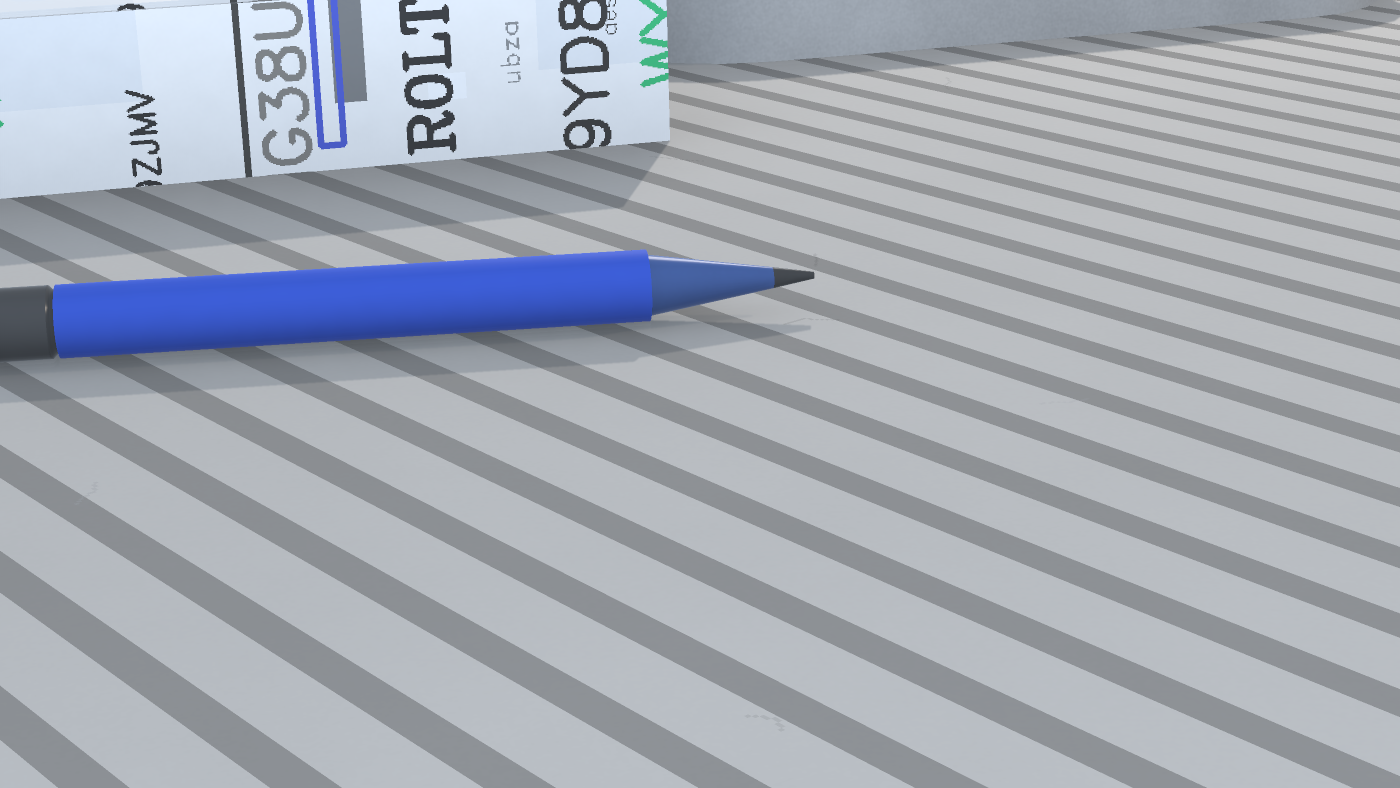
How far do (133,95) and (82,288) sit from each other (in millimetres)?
94

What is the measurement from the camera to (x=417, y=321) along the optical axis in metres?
0.330

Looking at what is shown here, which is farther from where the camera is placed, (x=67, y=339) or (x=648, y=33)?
(x=648, y=33)

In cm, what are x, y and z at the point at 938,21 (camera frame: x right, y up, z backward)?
(5.1, 7.9, -51.2)

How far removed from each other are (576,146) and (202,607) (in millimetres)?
199

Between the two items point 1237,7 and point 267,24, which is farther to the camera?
point 1237,7

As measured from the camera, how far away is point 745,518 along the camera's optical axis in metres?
0.270

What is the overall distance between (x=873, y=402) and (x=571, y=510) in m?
0.050

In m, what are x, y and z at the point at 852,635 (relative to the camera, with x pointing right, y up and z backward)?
(0.015, -0.024, -0.241)

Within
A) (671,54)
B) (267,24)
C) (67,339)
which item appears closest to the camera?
(67,339)

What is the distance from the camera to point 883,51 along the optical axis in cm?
51.0

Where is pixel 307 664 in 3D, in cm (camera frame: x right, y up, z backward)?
(-3.9, -2.7, -23.7)

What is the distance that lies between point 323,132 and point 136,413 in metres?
0.124

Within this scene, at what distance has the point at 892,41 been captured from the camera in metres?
0.510

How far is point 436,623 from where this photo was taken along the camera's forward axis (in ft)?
0.806

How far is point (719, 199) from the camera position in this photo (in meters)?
0.400

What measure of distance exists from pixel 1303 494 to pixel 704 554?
7.0 centimetres

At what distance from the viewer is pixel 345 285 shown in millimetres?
328

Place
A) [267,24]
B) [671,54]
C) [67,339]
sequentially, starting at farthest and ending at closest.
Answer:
[671,54], [267,24], [67,339]

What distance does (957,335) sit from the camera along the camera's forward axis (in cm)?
33.0

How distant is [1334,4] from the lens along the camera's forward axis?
53.9 cm

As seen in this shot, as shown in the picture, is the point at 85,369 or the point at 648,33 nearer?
the point at 85,369

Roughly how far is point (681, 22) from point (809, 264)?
151mm
